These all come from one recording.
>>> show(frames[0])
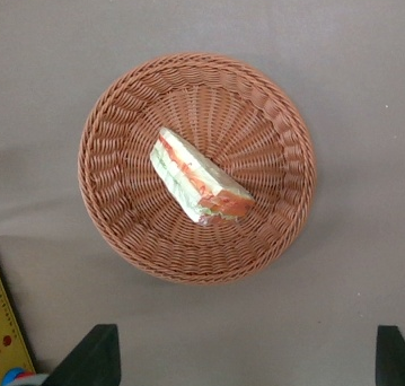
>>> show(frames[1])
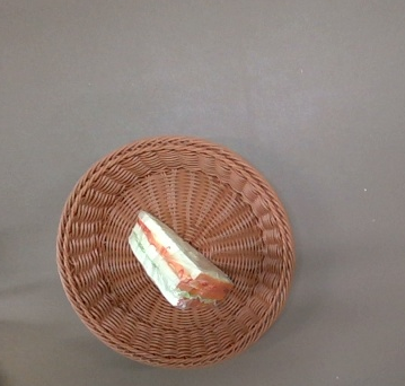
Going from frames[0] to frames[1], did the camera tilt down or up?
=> up
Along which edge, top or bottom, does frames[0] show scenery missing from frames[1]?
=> bottom
